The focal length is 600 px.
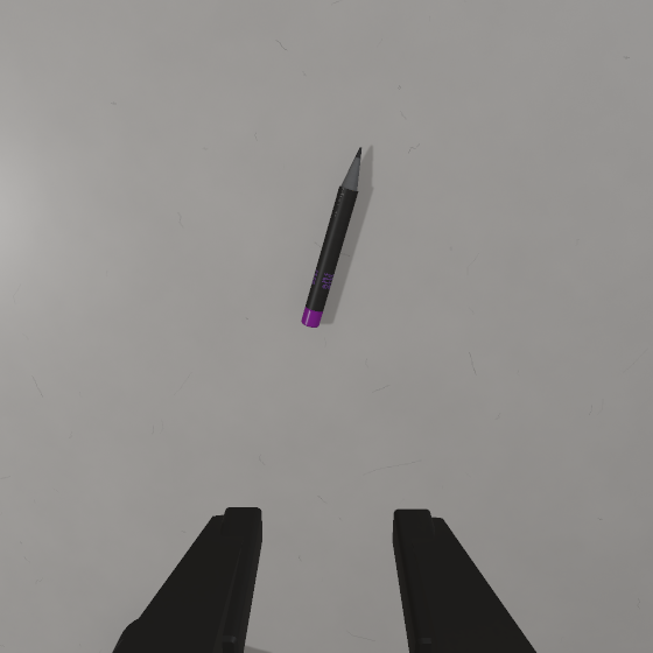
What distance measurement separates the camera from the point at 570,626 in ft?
1.576

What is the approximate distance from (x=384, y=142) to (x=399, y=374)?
0.160 meters

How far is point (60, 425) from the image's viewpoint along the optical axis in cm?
45.7

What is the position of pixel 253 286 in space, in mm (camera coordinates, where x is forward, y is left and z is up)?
(418, 51, 28)

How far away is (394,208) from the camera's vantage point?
0.397 meters

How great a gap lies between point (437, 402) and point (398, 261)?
0.108 m

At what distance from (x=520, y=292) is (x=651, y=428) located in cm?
14.1

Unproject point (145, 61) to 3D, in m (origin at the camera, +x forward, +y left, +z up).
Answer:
(0.381, 0.115, 0.169)

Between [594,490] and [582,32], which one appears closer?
[582,32]

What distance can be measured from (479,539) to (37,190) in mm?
411

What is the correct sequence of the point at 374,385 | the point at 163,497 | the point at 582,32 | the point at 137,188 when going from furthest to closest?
the point at 163,497 → the point at 374,385 → the point at 137,188 → the point at 582,32

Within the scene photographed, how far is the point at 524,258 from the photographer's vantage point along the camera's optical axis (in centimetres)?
40.1

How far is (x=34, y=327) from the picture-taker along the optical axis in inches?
17.17

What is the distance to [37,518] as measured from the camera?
0.482m

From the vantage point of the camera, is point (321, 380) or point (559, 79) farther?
point (321, 380)

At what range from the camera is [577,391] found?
42.5cm

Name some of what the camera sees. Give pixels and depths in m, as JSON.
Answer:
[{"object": "marker", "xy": [332, 245], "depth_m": 0.393}]

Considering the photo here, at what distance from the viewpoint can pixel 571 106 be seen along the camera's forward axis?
0.373 m
